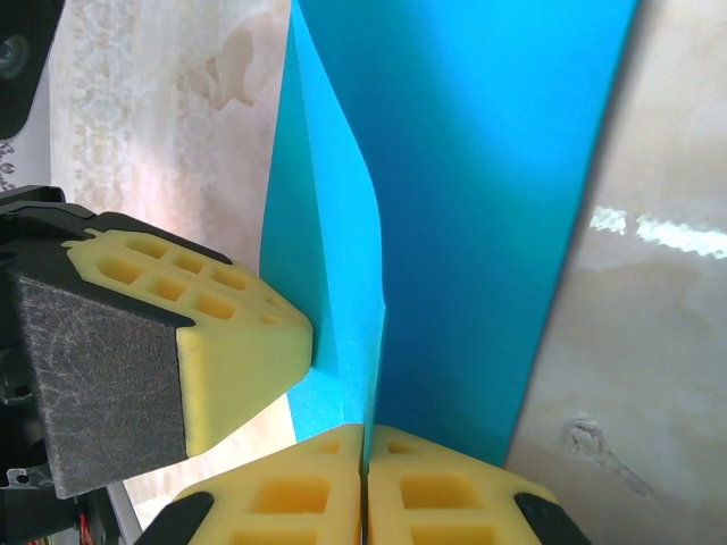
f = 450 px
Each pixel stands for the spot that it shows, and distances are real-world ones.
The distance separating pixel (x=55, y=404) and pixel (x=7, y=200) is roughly 74 millimetres.
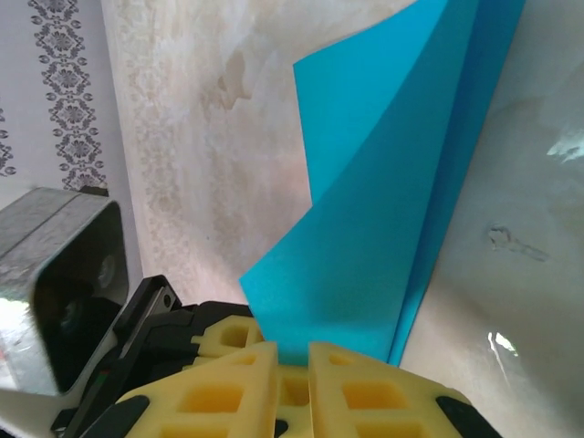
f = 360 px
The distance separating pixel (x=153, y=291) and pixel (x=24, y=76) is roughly 624 millimetres.
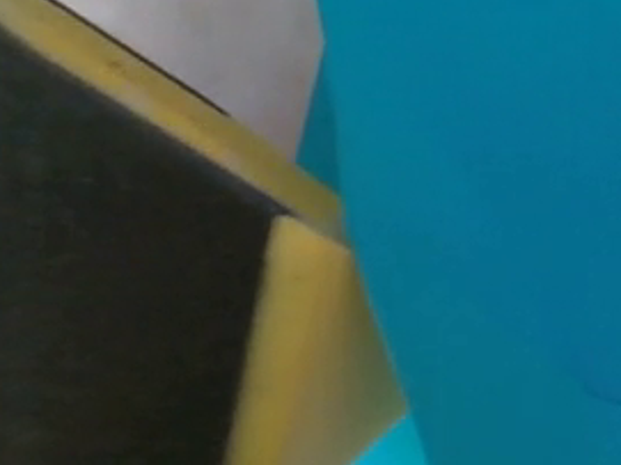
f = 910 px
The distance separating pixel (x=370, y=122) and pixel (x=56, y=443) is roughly 93 millimetres.
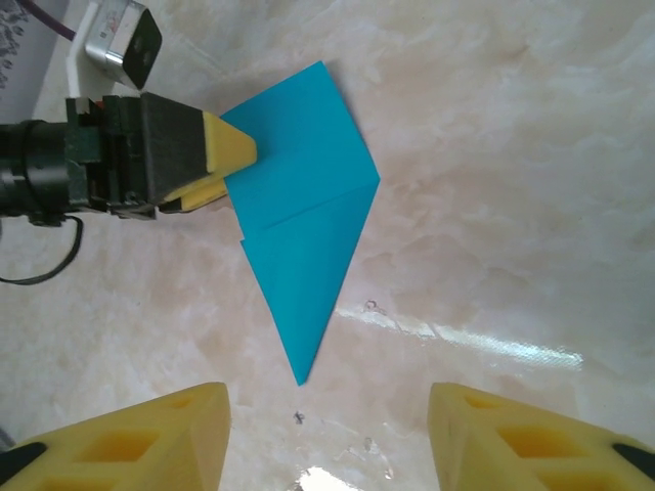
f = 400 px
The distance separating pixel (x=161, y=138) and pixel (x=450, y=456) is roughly 193 millimetres.
